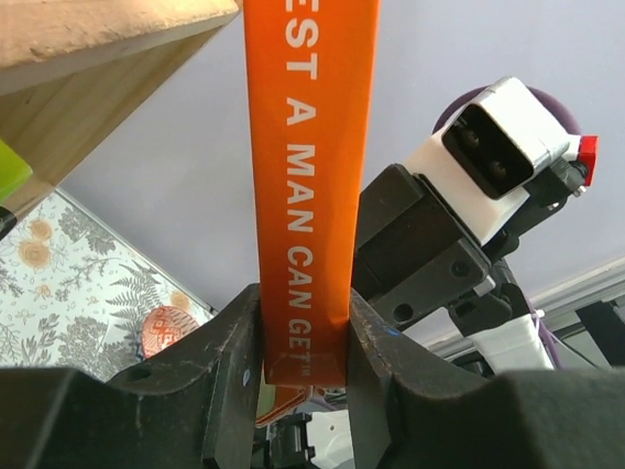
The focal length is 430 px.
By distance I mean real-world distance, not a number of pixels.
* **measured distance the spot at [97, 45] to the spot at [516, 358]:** 0.361m
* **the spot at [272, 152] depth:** 0.095m
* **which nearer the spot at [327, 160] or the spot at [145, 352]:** The spot at [327, 160]
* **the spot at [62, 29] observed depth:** 0.113m
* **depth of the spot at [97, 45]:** 0.125m
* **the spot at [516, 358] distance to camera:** 0.354m
